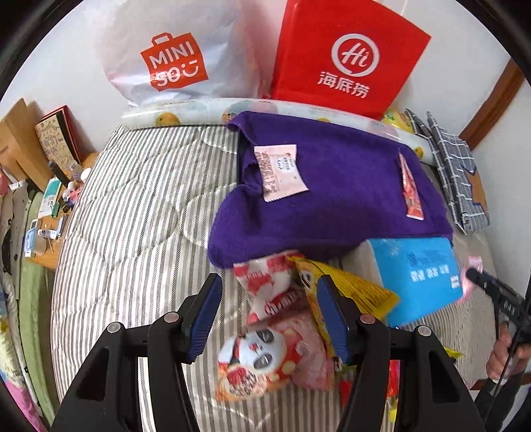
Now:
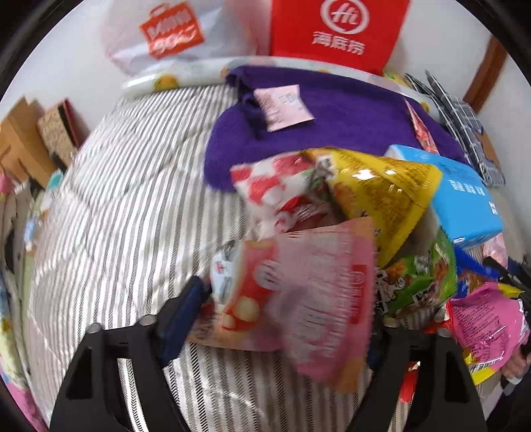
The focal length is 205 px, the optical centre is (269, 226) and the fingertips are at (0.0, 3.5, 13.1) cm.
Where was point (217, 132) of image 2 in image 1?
[220, 218]
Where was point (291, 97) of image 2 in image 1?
[289, 162]
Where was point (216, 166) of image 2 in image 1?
[220, 252]
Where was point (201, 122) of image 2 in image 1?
[203, 179]
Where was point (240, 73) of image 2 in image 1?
[242, 123]
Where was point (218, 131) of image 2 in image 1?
[221, 217]
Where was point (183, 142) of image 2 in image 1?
[187, 204]
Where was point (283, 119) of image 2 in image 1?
[279, 188]
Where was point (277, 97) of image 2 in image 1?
[276, 162]
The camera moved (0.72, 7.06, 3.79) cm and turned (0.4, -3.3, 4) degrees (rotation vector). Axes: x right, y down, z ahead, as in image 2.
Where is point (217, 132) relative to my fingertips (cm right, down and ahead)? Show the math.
Same point in image 1: (220, 218)
Lens distortion: too large to triangulate
Depth by eye ≈ 14.1 cm
Right of the camera ≈ -4.0 cm
Down from the camera ≈ -7.2 cm
Offset = (right, down, depth) - fingertips = (-4.0, -7.2, 14.1) - (0.0, 3.5, 13.1) = (-4.0, -10.7, 1.0) cm
Between the fingers? no
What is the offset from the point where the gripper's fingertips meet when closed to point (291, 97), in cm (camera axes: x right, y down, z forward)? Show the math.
Same point in image 1: (289, 162)
Lens distortion: too large to triangulate
Depth by eye ≈ 20.2 cm
Right of the camera ≈ 2.5 cm
Down from the camera ≈ -14.9 cm
Offset = (right, down, depth) - fingertips = (2.5, -14.9, 20.2) - (0.0, 3.5, 13.1) = (2.5, -18.4, 7.1) cm
Between the fingers? no
